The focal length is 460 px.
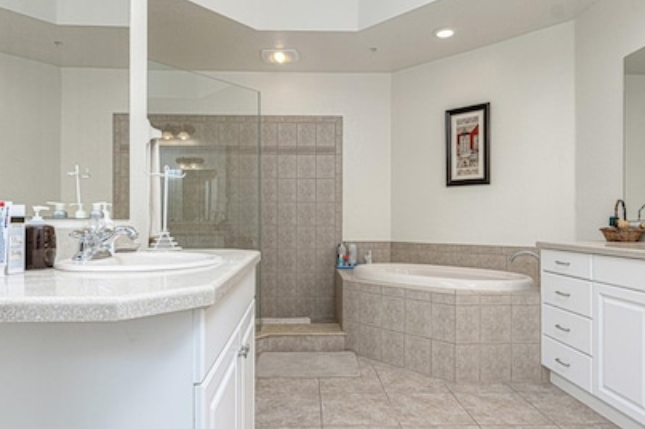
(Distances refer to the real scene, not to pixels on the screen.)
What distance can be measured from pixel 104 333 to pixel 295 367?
229 centimetres

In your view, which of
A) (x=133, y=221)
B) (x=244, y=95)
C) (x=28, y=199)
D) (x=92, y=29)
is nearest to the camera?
(x=28, y=199)

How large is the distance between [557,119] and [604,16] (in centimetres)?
67

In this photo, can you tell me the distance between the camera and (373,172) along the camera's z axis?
419 cm

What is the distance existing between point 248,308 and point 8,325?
0.88 m

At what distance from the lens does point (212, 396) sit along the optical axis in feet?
3.29

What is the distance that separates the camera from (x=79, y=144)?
150 centimetres

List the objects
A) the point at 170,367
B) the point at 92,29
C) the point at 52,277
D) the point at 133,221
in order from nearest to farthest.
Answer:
the point at 170,367
the point at 52,277
the point at 92,29
the point at 133,221

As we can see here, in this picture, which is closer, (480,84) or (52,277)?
(52,277)

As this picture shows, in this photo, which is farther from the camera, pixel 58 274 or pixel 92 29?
pixel 92 29

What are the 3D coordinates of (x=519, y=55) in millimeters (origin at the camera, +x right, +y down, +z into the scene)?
(1459, -1177, 3458)

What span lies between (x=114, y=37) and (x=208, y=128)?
173 cm

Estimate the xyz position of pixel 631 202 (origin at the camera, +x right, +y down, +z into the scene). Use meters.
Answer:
(1.80, -0.07, 2.69)

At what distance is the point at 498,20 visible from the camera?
10.4 ft

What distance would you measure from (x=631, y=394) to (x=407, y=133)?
265 centimetres

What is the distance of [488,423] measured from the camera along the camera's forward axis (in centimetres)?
222

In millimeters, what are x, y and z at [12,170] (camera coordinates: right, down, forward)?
(-828, -116, 1239)

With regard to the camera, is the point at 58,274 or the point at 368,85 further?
the point at 368,85

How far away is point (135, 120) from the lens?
184 centimetres

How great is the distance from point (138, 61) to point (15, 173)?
2.75 ft

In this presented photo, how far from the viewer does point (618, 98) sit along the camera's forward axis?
279cm

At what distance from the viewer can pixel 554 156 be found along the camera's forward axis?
3.28 m

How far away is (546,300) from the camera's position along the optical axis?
2709 millimetres
